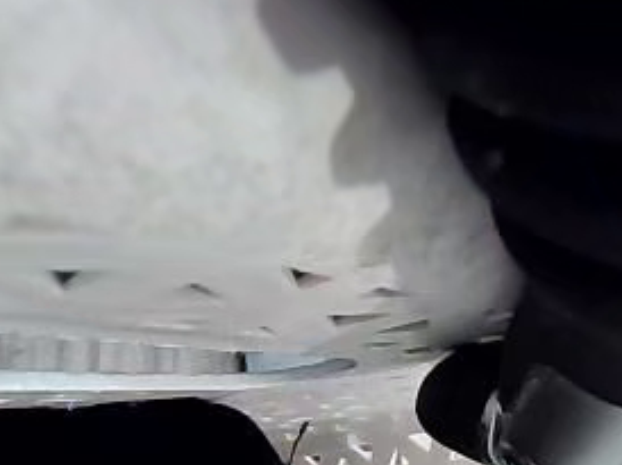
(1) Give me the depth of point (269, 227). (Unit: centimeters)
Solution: Somewhere near 6.3 centimeters.
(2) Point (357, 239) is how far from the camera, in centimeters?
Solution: Depth: 6.7 centimeters.
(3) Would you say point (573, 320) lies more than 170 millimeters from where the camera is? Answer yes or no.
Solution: No
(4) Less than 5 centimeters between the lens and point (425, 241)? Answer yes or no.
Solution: No
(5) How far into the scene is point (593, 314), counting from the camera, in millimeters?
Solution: 66 millimeters.
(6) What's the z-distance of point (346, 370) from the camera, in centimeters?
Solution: About 12.7 centimeters.
